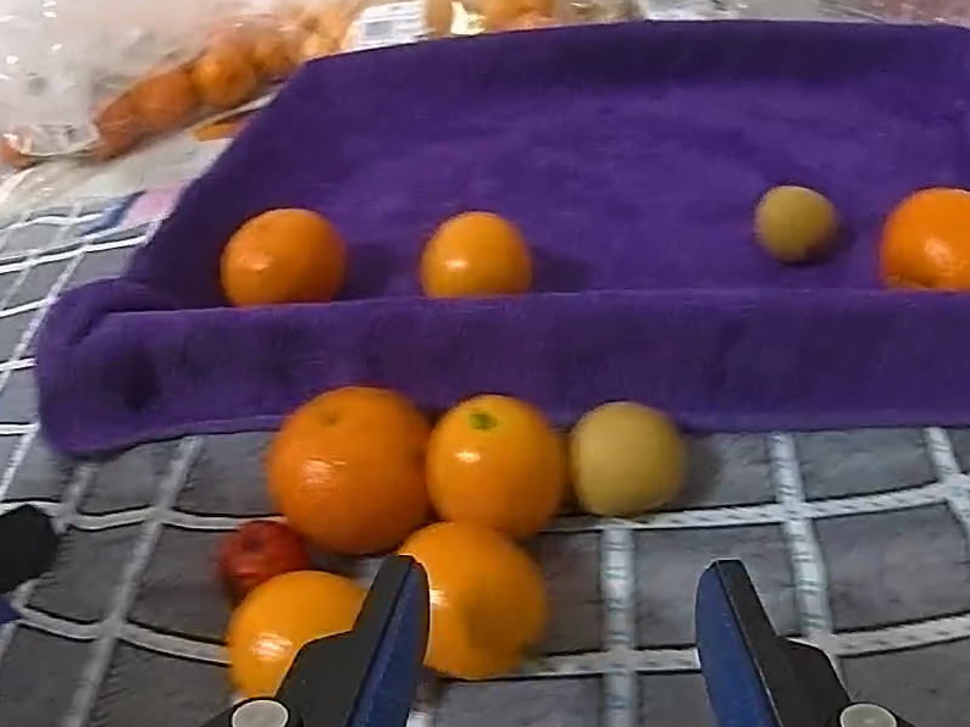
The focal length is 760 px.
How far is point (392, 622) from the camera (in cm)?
9.6
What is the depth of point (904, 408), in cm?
17.8
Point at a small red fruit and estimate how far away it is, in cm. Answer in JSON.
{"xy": [262, 554], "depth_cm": 15.9}
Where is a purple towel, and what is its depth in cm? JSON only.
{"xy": [632, 143], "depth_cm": 29.5}
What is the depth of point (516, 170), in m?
0.29
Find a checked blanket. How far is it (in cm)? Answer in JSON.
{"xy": [852, 533], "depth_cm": 16.4}
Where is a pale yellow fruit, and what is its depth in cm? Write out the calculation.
Position in the image: (628, 456)
Endpoints: (569, 460), (687, 460)
Size in the image = 687 − 569 = 118 px
Physical size ≈ 2.7 cm
Distance from the camera = focal length × physical size / size in the image = 760 × 2.7 / 118 = 17.4 cm
